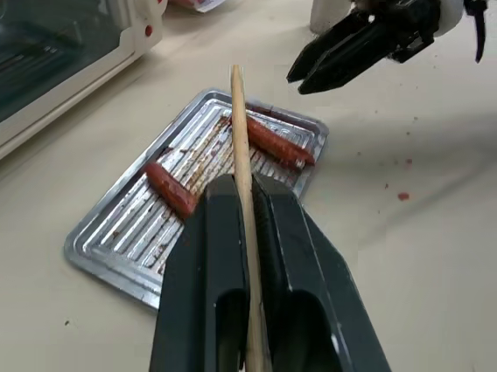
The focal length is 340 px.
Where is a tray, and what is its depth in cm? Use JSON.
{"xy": [123, 241], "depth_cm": 23.6}
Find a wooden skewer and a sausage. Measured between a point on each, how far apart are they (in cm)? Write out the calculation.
Wooden skewer: pixel (257, 354), depth ≈ 6.7 cm
Sausage: pixel (181, 201), depth ≈ 25.2 cm
Difference in the image plane ≈ 3.5 cm
Depth difference = 25.2 - 6.7 = 18.5 cm
Total distance = √(difference in the image plane² + depth difference²) = √(3.5² + 18.5²) = 18.8 cm
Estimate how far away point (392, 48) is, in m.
0.24
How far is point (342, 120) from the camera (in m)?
0.35
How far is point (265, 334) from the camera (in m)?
0.07
